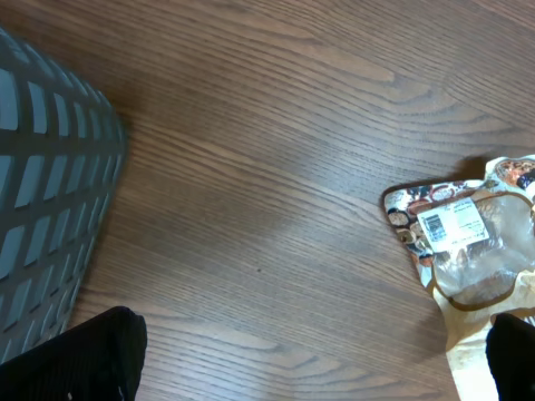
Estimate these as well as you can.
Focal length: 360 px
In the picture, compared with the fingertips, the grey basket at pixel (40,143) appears higher.
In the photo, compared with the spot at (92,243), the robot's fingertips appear lower.
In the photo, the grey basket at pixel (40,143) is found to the left of the gripper.
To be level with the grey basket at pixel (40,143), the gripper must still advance 3 in.
